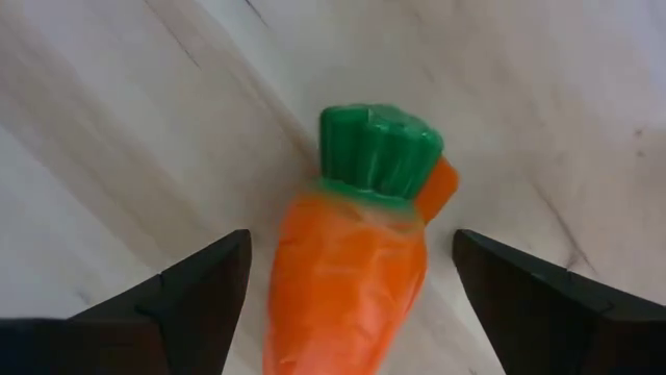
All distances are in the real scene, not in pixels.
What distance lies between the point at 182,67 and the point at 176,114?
15 millimetres

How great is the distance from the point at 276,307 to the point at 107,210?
0.248 feet

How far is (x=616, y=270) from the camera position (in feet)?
0.363

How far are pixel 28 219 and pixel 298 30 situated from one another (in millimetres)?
116

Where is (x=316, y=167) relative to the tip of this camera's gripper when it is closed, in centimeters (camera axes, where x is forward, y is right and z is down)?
(0.1, -1.5, -2.5)

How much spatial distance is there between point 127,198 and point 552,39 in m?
0.144

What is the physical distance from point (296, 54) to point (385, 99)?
0.100 ft

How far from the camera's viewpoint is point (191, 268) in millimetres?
76

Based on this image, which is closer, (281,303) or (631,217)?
(281,303)

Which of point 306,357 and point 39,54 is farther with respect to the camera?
point 39,54

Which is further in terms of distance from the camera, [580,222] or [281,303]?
[580,222]

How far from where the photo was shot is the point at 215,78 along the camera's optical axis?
106mm

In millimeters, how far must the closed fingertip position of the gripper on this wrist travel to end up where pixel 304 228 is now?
32

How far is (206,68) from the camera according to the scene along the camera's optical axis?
0.346 feet

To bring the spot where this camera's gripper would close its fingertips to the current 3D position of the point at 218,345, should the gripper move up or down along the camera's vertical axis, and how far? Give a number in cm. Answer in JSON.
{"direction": "down", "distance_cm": 1.9}

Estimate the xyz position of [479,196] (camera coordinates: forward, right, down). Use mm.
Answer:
(108, 47, 3)

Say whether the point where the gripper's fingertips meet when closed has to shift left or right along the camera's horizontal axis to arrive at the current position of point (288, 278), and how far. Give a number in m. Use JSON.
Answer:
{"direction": "left", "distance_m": 0.021}

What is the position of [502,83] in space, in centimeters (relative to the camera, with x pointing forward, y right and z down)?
(10.1, 5.1, -3.1)

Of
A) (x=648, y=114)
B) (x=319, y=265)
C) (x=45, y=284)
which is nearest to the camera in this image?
(x=319, y=265)

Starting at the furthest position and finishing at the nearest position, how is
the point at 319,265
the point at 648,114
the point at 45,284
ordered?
the point at 45,284, the point at 648,114, the point at 319,265

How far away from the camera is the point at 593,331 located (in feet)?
0.199

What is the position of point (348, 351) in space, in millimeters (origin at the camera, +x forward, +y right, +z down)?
(80, 4, 39)

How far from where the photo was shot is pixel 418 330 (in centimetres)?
12.0

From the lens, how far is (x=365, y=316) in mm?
79

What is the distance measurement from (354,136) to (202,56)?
5.7 cm

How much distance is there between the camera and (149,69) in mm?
107

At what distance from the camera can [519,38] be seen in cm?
9.8
